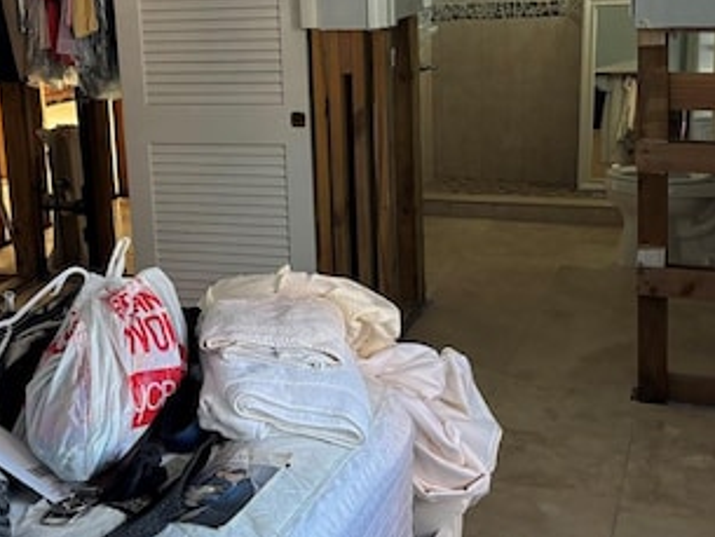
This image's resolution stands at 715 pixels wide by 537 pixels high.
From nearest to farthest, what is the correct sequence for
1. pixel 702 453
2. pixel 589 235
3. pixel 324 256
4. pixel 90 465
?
pixel 90 465 < pixel 702 453 < pixel 324 256 < pixel 589 235

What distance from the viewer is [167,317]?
1773 millimetres

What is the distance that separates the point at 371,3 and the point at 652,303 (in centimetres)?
128

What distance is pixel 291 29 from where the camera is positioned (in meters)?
3.64

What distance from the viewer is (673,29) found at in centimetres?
317

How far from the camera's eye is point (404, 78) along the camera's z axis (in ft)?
13.2

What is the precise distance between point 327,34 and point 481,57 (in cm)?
252

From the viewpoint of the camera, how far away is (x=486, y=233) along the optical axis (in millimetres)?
5467

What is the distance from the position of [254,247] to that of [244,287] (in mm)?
1858

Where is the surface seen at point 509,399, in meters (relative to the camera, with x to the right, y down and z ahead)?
(0.47, 0.40, 3.48)

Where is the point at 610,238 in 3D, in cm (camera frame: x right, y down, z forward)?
(120, -15, 531)

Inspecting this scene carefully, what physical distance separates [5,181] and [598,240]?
286cm

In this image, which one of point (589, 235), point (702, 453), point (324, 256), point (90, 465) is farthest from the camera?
point (589, 235)

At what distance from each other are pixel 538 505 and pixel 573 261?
7.43ft

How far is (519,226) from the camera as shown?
18.3ft

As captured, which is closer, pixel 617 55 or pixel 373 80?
pixel 373 80

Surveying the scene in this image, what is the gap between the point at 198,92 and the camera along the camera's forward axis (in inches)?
151

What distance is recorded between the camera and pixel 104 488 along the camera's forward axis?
5.13ft

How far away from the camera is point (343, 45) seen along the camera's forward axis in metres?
3.60

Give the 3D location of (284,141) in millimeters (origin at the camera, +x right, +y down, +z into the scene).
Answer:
(-253, -441, 3759)

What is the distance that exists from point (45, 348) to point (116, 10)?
2.40 meters

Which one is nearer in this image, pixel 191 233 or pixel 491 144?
pixel 191 233

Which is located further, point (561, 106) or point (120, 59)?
point (561, 106)
